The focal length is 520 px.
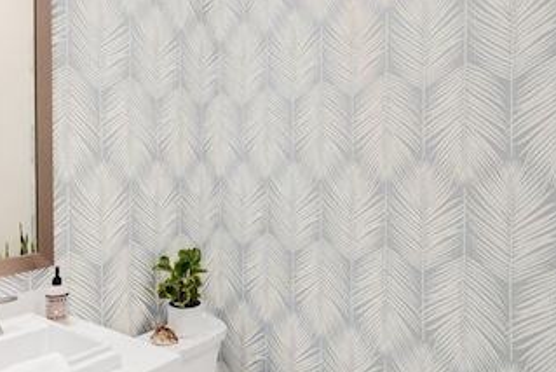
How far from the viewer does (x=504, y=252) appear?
1.50 meters

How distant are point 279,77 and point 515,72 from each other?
75 cm

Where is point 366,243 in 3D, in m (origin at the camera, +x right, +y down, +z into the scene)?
(0.28, 0.19, 1.71)

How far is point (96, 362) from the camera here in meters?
1.11

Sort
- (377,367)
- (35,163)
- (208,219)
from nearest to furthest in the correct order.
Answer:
(35,163)
(377,367)
(208,219)

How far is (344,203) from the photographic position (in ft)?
5.73

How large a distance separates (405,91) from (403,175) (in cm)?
26

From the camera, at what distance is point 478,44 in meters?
1.51

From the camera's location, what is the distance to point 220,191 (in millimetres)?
1997

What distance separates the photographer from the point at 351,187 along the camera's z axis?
1.73 metres

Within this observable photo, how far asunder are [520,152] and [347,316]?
0.74 metres

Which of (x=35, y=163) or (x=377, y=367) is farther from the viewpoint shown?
(x=377, y=367)

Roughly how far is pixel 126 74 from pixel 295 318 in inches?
40.6

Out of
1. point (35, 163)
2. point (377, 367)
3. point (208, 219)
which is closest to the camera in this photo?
point (35, 163)

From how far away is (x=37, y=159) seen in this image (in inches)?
56.2

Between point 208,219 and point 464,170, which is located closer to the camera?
point 464,170

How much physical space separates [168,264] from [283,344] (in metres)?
0.51

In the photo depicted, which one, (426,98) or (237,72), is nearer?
(426,98)

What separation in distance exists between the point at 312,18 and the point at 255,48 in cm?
25

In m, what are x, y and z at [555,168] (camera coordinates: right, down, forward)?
(0.73, -0.05, 1.43)

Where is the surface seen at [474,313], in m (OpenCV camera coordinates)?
(0.56, 0.37, 1.55)

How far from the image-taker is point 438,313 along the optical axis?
160 centimetres

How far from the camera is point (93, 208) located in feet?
5.26
